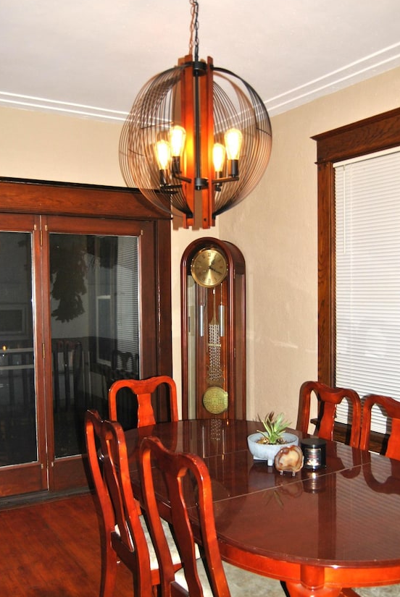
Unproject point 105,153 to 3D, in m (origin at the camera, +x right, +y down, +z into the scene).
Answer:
(-0.70, -1.08, 4.29)

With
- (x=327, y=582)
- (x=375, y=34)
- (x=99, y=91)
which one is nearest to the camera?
(x=327, y=582)

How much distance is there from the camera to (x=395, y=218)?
321cm

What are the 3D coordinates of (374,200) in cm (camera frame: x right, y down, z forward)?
(103, -58, 335)

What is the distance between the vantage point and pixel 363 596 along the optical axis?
1.83m

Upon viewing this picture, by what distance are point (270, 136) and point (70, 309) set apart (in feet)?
7.77

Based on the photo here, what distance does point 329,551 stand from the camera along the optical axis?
5.13 feet

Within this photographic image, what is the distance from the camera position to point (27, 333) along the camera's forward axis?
4035 millimetres

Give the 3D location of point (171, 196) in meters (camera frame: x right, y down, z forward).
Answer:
(-0.12, -0.42, 2.36)

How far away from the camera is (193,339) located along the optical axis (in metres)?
4.27

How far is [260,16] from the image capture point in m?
2.68

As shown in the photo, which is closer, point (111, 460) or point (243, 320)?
point (111, 460)

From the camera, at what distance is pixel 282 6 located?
8.46 feet

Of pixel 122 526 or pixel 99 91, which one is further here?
pixel 99 91

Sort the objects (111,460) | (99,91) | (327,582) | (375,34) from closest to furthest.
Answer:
(327,582)
(111,460)
(375,34)
(99,91)

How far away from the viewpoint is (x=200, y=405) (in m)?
4.24

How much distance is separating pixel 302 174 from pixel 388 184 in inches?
28.2

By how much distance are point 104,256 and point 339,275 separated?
1.78 m

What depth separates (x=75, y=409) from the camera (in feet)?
13.8

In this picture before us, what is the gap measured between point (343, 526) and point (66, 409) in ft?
9.28

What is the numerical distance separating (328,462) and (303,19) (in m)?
2.04

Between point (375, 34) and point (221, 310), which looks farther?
point (221, 310)

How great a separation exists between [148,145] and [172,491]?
4.84 ft
